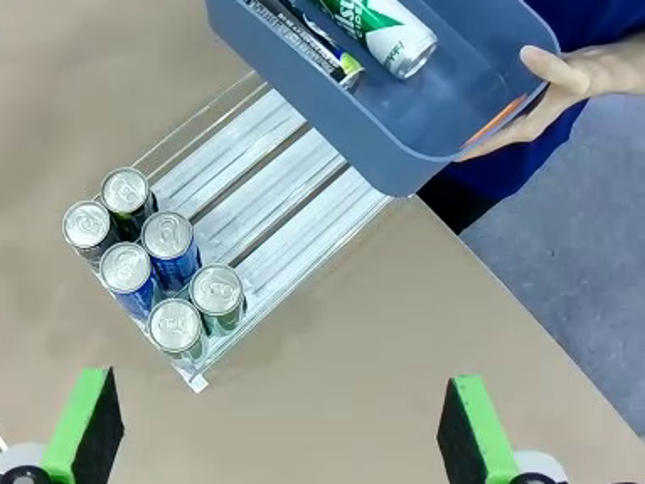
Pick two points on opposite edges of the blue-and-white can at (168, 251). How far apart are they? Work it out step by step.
Real size ~ 4.7 cm
Opposite edges: (152, 259), (195, 239)
Size in the image = sqrt((195 - 152)**2 + (259 - 239)**2) = 47 px
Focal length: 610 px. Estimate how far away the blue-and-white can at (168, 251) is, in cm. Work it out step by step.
Distance = focal length * real size / size in the image = 610 * 4.7 / 47 = 61.0 cm
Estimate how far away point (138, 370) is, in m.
0.688
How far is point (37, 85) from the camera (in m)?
0.814
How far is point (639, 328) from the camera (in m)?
1.665
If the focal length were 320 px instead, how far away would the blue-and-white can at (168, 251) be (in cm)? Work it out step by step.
Distance = focal length * real size / size in the image = 320 * 4.7 / 47 = 32.0 cm
